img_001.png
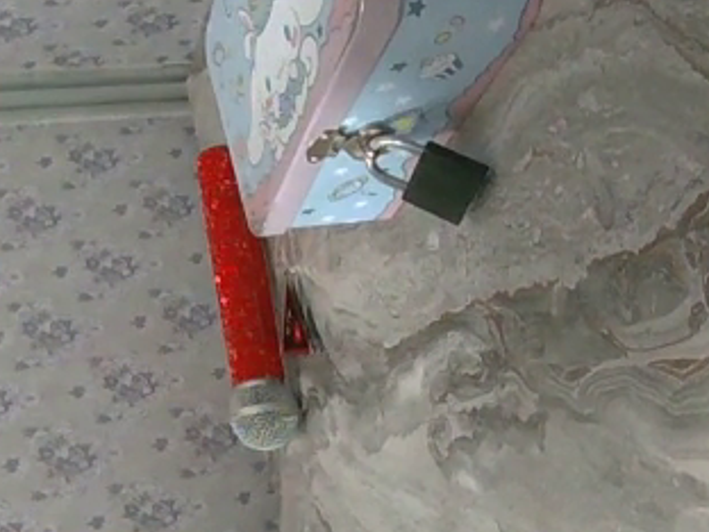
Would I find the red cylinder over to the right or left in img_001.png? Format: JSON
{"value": "left"}
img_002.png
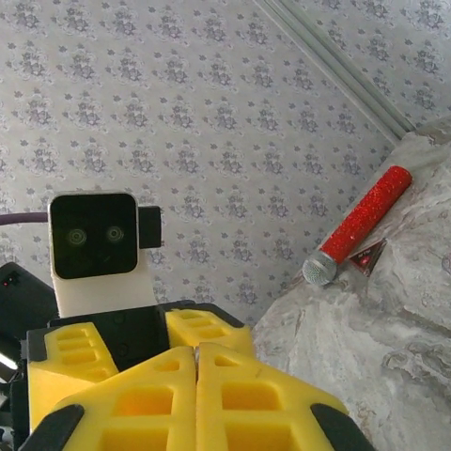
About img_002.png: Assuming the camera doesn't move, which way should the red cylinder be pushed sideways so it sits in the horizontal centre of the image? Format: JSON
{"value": "left"}
